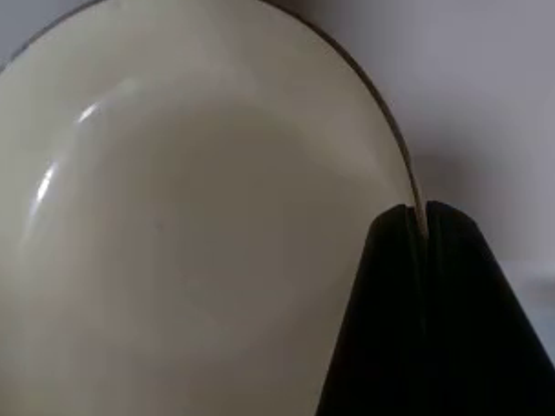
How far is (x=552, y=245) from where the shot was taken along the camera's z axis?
0.590 feet

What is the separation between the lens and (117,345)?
0.569 ft

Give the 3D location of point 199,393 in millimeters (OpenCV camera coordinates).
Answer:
(-20, 50, 164)

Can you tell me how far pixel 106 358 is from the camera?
0.173 meters

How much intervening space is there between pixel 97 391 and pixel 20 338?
0.088 ft

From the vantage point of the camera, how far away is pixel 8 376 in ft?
0.572

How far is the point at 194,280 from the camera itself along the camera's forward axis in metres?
0.169

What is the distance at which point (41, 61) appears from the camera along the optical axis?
0.576ft

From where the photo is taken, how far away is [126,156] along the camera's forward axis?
0.179 m

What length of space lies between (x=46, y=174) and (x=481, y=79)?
0.139m

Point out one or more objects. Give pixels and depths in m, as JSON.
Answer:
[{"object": "plate", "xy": [143, 258], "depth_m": 0.175}]

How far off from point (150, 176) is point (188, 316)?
4.1 centimetres

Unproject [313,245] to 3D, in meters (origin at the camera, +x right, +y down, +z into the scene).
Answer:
(0.010, 0.010, 0.157)

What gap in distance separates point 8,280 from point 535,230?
0.159 m

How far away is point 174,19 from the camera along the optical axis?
0.536ft
